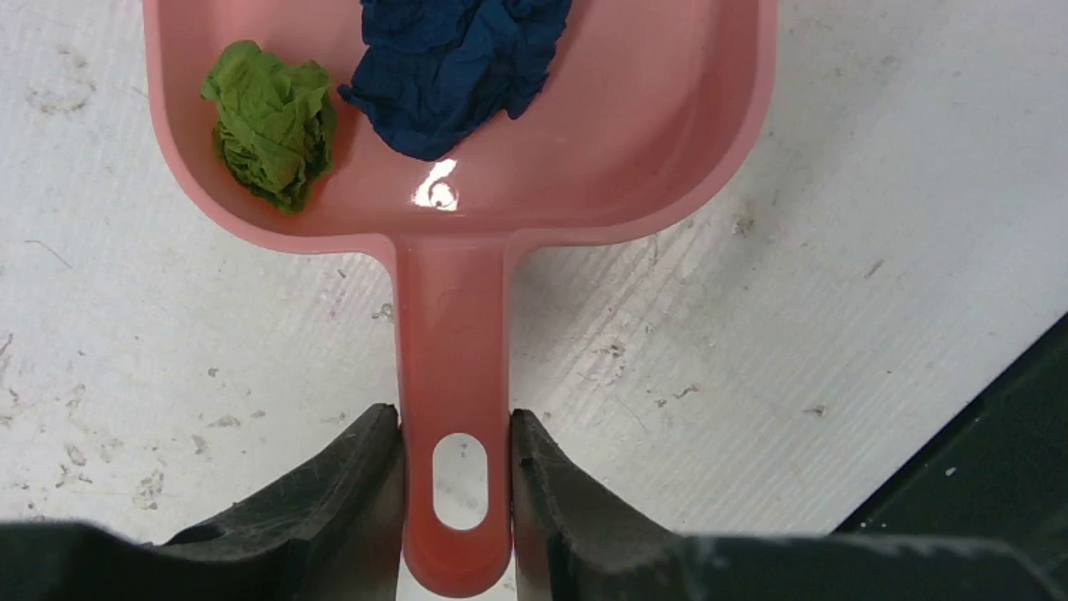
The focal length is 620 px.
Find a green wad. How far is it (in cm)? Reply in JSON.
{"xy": [276, 127], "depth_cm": 14.1}
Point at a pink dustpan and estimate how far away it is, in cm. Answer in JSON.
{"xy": [587, 174], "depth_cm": 15.3}
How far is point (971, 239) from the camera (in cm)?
18.1
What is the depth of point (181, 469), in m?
0.243
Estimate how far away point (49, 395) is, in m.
0.237
